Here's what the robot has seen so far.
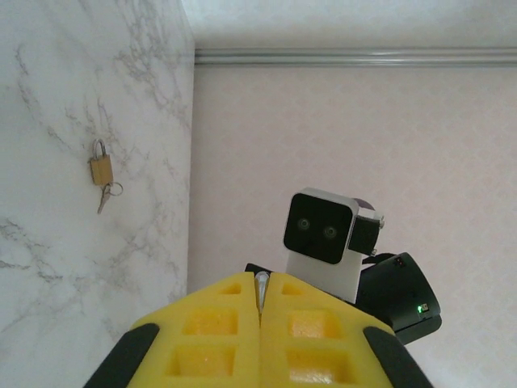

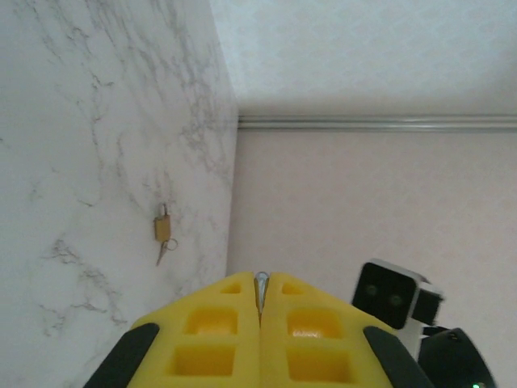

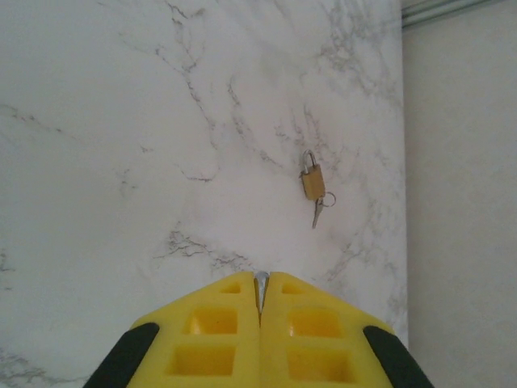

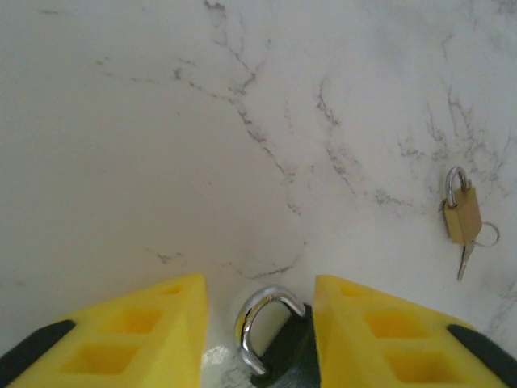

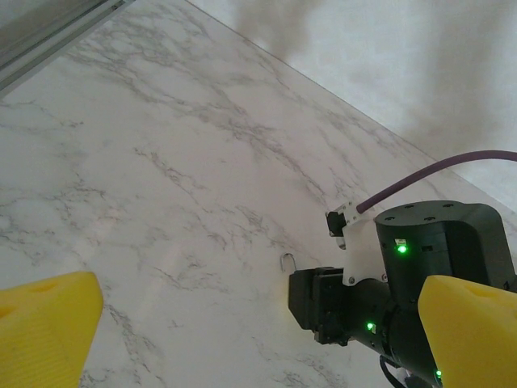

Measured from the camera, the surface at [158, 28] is 0.494 meters away.
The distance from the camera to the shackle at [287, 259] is 0.391 meters.
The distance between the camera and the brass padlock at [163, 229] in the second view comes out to 0.345 meters.
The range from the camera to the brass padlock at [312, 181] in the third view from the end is 0.278 meters.
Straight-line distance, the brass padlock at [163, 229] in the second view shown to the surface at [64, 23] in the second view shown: 0.208 meters.
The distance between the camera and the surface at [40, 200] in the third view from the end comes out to 0.116 meters.
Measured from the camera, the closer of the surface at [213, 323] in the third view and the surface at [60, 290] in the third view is the surface at [213, 323] in the third view.
